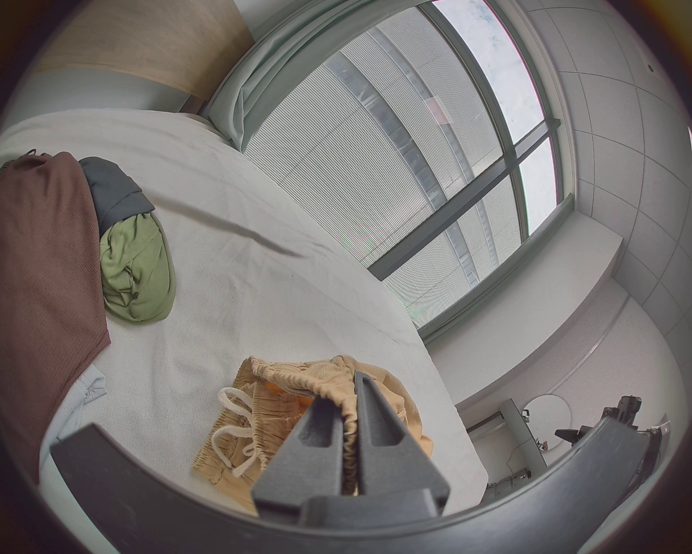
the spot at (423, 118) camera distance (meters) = 0.95
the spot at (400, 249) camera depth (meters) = 1.45
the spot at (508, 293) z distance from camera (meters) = 1.61
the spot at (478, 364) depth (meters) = 1.51
